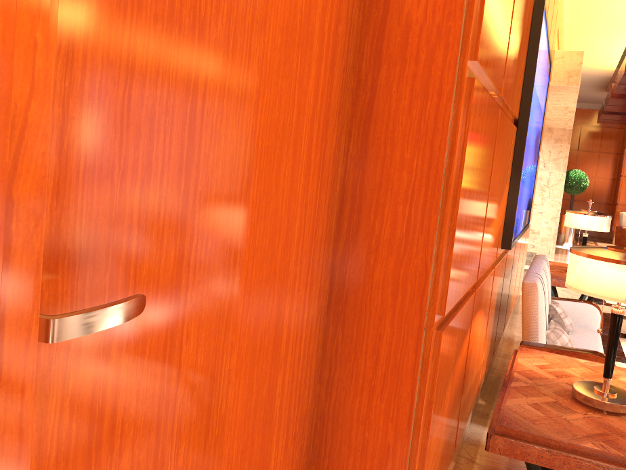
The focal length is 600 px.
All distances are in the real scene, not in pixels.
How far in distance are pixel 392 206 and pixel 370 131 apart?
0.80 ft

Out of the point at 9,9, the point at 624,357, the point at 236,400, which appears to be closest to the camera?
the point at 9,9

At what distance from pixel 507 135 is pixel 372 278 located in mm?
1489

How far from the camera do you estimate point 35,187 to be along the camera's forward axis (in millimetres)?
388

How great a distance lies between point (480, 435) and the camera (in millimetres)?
3631

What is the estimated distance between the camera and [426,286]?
1.85 meters

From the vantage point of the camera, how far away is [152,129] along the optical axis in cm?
103

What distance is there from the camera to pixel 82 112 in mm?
878

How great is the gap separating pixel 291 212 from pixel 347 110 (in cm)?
47

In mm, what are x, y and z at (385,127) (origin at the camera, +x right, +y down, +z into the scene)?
(227, -336, 1859)

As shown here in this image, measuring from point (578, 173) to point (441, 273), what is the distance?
14532 mm

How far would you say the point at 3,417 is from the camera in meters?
0.39

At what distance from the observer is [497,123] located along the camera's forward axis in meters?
2.56

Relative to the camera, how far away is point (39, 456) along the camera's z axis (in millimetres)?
907

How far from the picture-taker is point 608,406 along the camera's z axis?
2.53 meters

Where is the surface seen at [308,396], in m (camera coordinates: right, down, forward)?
(-0.01, 0.52, 1.95)

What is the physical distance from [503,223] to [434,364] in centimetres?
178

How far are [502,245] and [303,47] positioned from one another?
2363 mm

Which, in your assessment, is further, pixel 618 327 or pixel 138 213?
pixel 618 327

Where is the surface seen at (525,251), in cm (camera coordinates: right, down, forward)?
(237, 19, 669)

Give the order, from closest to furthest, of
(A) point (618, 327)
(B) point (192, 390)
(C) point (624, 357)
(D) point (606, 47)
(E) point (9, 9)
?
(E) point (9, 9), (B) point (192, 390), (A) point (618, 327), (C) point (624, 357), (D) point (606, 47)

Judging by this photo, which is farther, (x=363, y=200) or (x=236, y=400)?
(x=363, y=200)

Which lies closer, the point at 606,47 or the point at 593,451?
the point at 593,451
